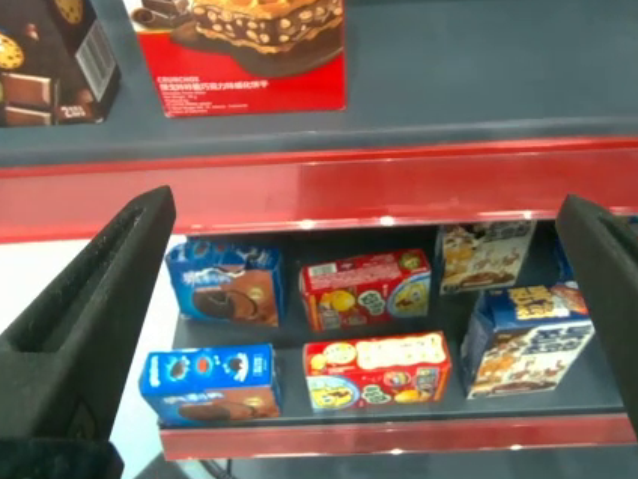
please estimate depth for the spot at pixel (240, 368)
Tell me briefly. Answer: The camera sees the spot at pixel (240, 368) at a depth of 48.9 cm.
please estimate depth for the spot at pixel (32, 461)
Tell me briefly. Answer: The camera sees the spot at pixel (32, 461) at a depth of 6.7 cm.
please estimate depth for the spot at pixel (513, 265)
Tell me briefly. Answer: The camera sees the spot at pixel (513, 265) at a depth of 59.6 cm.
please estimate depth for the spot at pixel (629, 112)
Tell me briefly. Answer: The camera sees the spot at pixel (629, 112) at a depth of 23.6 cm.
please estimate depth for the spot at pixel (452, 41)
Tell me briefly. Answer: The camera sees the spot at pixel (452, 41) at a depth of 28.5 cm.
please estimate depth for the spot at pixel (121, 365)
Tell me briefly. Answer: The camera sees the spot at pixel (121, 365) at a depth of 9.7 cm.
